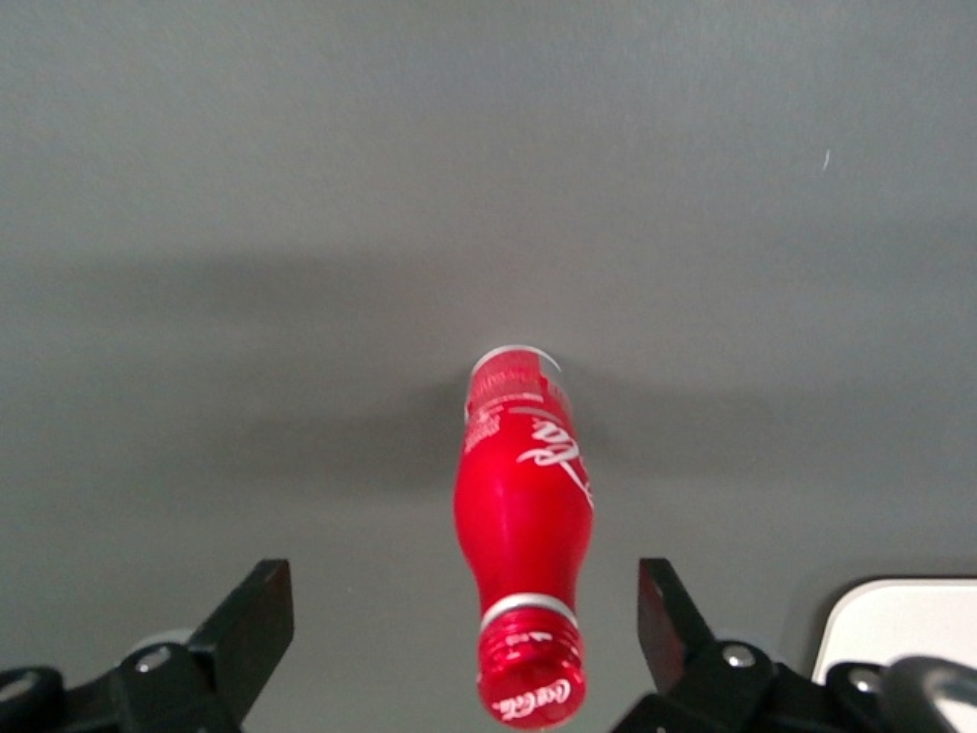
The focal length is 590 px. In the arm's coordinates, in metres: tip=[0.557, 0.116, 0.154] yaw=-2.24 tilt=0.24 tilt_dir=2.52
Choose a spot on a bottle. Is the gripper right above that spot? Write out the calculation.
Bottle: at (524, 504)
Spot straight below the gripper: (463, 491)
Offset right in the picture ≈ 0.019 m
Offset up in the picture ≈ 0.005 m (measured parallel to the ground, though from here the point appears below the landing spot)
Picture right, in the arm's axes = (cos(yaw), sin(yaw)) = (cos(-2.24), sin(-2.24)) = (-0.620, -0.784)
Picture up, in the arm's axes = (-sin(yaw), cos(yaw)) = (0.784, -0.620)
Move = offset right × picture right + offset up × picture up = 0.019 × (-0.620, -0.784) + 0.005 × (0.784, -0.620) = (-0.008, -0.018) m
New position = tip + move = (0.557, 0.116) + (-0.008, -0.018) = (0.549, 0.098) m
Length of the move = √((-0.008)² + (-0.018)²) = 0.01970 m
Lined up (within 0.02 m)? 0.01970 < 0.02, so yes
